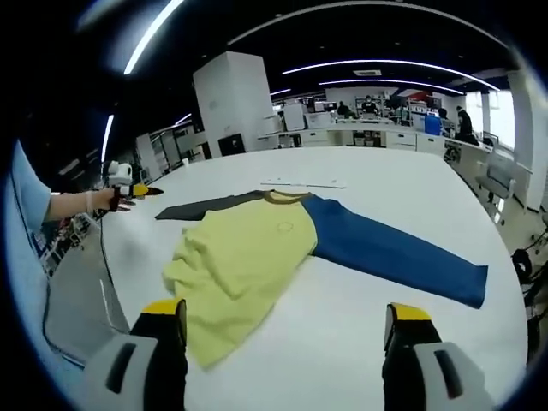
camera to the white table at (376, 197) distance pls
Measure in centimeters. The camera is 40.4 cm from the white table at (376, 197).
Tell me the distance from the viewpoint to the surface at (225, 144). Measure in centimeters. It's about 260.9 cm away.
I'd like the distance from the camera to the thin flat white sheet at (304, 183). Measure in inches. Close to 21.5 in.
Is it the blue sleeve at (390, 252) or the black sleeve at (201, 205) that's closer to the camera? That's the blue sleeve.
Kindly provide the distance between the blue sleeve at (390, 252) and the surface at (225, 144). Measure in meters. Straight line: 2.886 m.
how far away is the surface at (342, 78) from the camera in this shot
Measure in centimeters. It's roughly 444.6 cm from the lens.
